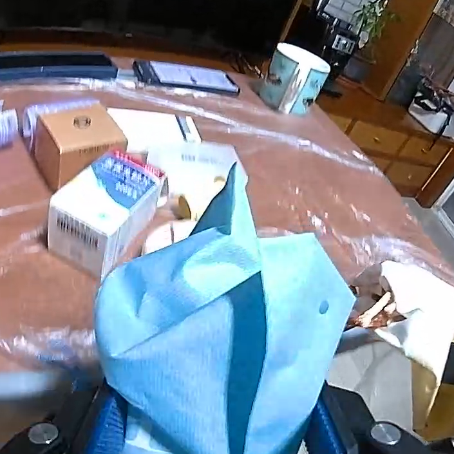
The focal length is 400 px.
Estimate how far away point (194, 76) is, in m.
0.501
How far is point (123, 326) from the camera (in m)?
0.087
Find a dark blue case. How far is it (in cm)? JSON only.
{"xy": [51, 67], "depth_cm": 38.8}
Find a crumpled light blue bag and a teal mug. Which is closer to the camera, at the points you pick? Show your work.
Crumpled light blue bag: pixel (208, 347), depth ~ 8.1 cm
Teal mug: pixel (295, 75), depth ~ 47.9 cm
Comparison: 8.1 < 47.9
Answer: crumpled light blue bag
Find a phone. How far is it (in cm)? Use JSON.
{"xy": [184, 75], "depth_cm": 49.0}
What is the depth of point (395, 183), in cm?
222.9
